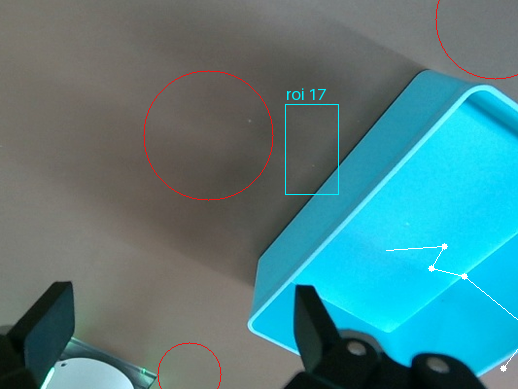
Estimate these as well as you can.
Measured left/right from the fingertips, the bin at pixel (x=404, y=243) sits 9.7 inches to the right.
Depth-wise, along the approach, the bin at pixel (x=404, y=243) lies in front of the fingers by 11.0 inches.
